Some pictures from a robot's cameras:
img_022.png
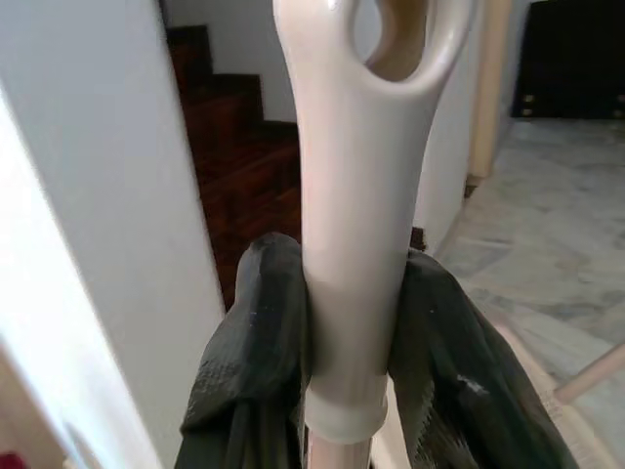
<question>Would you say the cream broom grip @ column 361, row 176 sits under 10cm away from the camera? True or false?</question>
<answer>True.</answer>
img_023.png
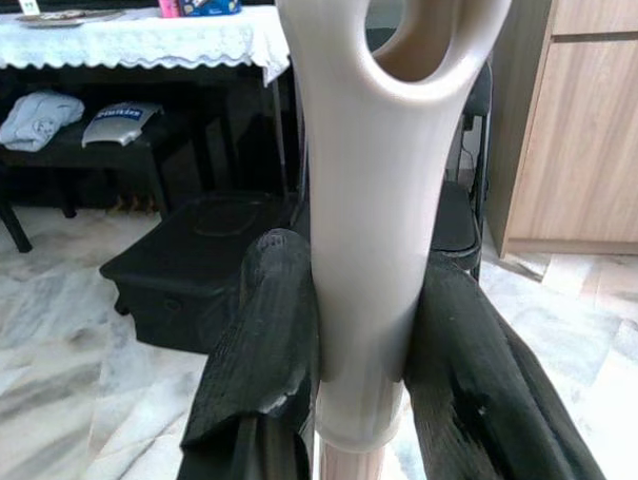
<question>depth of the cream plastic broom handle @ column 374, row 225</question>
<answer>6.8cm.</answer>
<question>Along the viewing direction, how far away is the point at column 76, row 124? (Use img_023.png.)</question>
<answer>128.8cm.</answer>
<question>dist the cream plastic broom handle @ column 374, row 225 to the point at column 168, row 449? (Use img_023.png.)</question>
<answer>98.8cm.</answer>
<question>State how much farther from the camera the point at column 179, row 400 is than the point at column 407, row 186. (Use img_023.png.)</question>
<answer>92.3cm.</answer>
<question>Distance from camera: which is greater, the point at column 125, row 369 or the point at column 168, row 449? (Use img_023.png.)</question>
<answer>The point at column 125, row 369.</answer>
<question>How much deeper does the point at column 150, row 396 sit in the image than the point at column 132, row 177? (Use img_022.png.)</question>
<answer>7.7cm.</answer>
